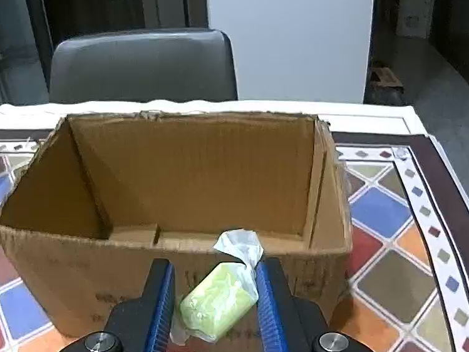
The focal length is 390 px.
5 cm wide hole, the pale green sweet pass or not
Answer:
Yes.
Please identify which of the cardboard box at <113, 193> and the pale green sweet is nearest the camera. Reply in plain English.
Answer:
The pale green sweet, by the look of it.
